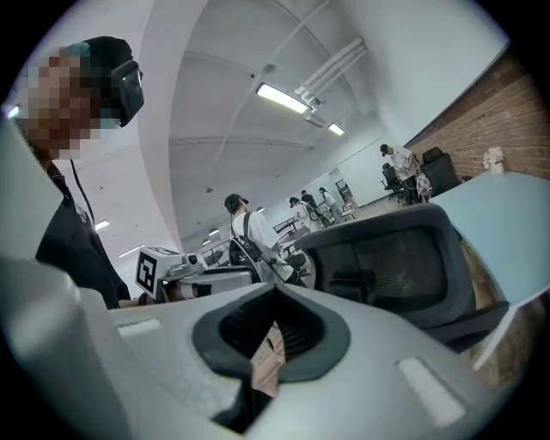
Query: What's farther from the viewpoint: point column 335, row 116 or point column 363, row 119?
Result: point column 363, row 119
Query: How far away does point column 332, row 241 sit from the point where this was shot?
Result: 0.21m
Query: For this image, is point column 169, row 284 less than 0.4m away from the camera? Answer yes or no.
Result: yes
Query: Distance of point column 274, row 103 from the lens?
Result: 2.40m
